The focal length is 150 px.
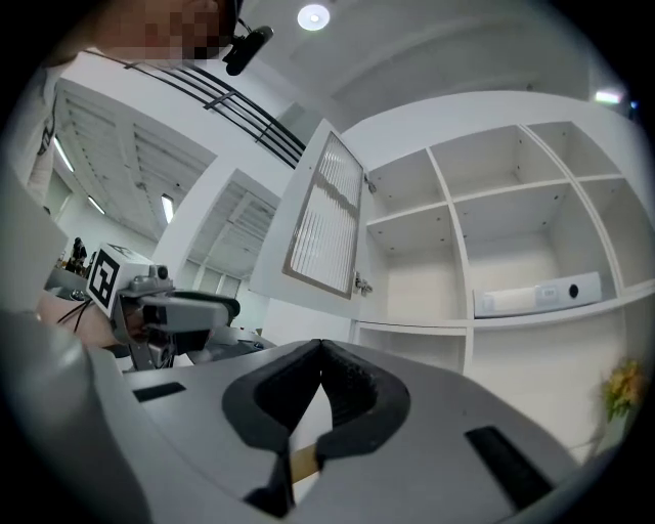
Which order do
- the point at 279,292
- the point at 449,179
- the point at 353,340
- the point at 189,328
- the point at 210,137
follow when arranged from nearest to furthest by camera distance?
the point at 189,328
the point at 279,292
the point at 353,340
the point at 449,179
the point at 210,137

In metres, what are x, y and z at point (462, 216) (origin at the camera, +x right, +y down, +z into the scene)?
(0.407, -0.140, 0.361)

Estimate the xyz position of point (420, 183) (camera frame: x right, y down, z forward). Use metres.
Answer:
(0.441, -0.372, 0.608)

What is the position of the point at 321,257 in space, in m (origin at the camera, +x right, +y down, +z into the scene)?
(-0.008, -0.013, 0.341)

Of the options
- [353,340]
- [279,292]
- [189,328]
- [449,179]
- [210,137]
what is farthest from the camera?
[210,137]

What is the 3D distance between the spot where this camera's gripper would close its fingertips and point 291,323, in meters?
0.971

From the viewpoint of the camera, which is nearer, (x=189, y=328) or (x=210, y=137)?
(x=189, y=328)

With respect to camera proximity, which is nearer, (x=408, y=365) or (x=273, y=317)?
(x=408, y=365)

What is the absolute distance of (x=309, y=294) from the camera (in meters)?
0.302

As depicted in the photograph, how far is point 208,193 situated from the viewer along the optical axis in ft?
3.387

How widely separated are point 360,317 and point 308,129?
13.141 ft

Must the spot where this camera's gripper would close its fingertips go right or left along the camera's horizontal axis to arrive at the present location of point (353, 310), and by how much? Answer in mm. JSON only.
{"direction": "right", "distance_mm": 82}

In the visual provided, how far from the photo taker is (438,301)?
46.3 centimetres

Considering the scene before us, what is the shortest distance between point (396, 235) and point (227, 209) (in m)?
2.515

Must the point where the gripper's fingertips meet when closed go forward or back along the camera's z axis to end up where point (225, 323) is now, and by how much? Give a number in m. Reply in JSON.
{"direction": "forward", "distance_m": 0.033}

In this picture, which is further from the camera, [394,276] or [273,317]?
[273,317]

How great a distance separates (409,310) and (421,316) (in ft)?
0.156

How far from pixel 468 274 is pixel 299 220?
375 millimetres

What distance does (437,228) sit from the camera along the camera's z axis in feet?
1.444

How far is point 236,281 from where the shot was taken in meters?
5.845

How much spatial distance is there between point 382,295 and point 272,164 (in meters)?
1.738

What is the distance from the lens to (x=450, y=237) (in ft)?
1.505

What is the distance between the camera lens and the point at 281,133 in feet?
6.259

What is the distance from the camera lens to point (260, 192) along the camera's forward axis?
149.6cm

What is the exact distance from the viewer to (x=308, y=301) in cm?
29.7

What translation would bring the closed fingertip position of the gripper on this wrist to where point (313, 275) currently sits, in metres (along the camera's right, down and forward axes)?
(-0.017, -0.027, 0.209)

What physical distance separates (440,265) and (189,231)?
59.87 inches
